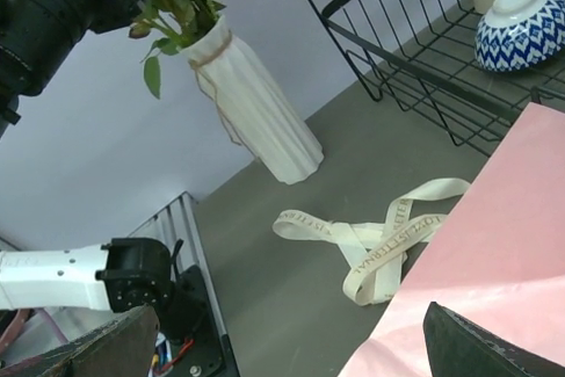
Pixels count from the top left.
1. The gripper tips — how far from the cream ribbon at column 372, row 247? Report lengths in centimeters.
~38.4 centimeters
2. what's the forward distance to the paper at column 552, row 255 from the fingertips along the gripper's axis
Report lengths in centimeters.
~15.8 centimeters
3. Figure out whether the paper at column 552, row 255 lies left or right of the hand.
Right
